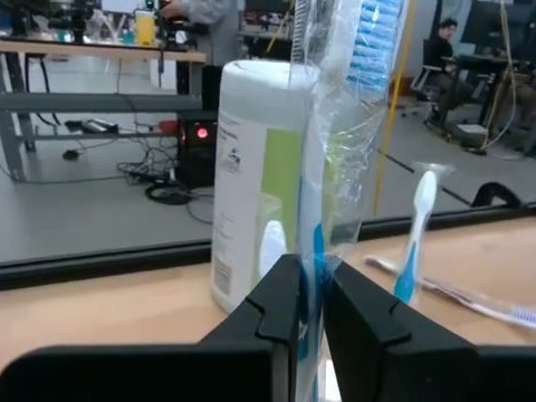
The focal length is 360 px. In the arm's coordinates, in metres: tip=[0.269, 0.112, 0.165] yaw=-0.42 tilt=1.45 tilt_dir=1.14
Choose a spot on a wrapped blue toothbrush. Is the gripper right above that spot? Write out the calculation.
Wrapped blue toothbrush: pixel (345, 134)
Going straight down, the gripper lands at: (308, 267)
Gap right in the image ≈ 0.003 m
Gap up in the image ≈ 0.007 m
Image right, in the arm's axes = (cos(yaw), sin(yaw)) = (cos(-0.42), sin(-0.42)) = (0.913, -0.408)
Image up, in the arm's axes = (-sin(yaw), cos(yaw)) = (0.408, 0.913)
Move = gap right · image right + gap up · image up = 0.003 · (0.913, -0.408) + 0.007 · (0.408, 0.913) = (0.006, 0.005) m
Goal = tip + move = (0.269, 0.112) + (0.006, 0.005) = (0.275, 0.117) m
Length of the move = √(0.006² + 0.005²) = 0.008 m
Lined up (within 0.02 m)? 0.008 < 0.02, so yes
